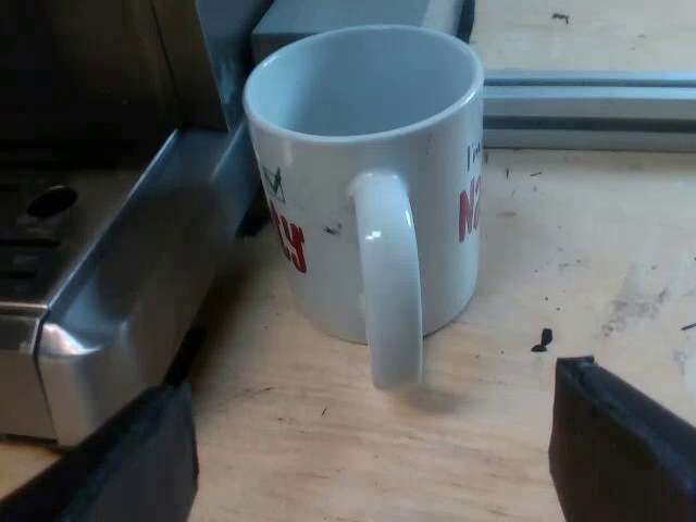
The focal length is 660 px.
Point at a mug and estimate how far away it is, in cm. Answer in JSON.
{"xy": [364, 196], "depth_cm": 19.6}
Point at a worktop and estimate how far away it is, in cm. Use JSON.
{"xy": [489, 435], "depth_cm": 22.4}
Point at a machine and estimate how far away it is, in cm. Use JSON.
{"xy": [109, 294], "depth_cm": 21.7}
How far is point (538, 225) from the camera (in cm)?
29.9
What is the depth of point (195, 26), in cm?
26.0
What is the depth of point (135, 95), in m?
0.285
